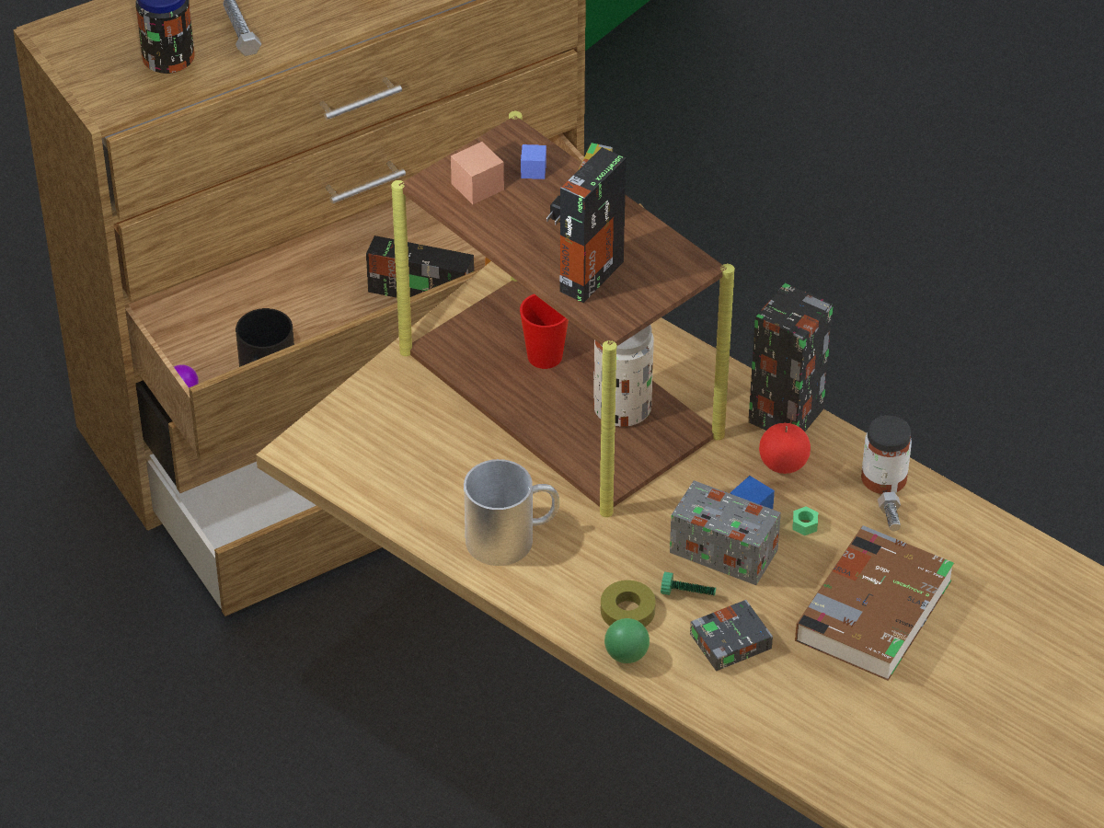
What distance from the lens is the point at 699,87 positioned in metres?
5.774

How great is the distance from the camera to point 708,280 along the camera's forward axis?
392.9cm

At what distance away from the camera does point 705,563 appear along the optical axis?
4.001 m

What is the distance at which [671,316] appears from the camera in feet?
17.551

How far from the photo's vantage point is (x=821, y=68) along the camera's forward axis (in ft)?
19.073

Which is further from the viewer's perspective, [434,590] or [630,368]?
[434,590]

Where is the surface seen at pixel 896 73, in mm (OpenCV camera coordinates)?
(647, -640, 5804)

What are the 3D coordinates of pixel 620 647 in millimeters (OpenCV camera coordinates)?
(86, 291, 3856)

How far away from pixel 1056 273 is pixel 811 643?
67.07 inches

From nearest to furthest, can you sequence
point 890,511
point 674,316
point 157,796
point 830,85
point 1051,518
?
1. point 890,511
2. point 157,796
3. point 1051,518
4. point 674,316
5. point 830,85

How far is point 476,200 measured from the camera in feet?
13.207

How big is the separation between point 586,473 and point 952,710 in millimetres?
599

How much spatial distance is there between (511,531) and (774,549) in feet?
1.124

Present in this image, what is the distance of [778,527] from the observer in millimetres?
3988

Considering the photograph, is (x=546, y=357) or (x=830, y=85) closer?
(x=546, y=357)

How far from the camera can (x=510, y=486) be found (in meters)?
4.017

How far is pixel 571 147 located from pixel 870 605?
128.6 centimetres

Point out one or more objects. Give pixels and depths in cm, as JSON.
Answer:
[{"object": "block", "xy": [533, 161], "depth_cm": 404.1}]
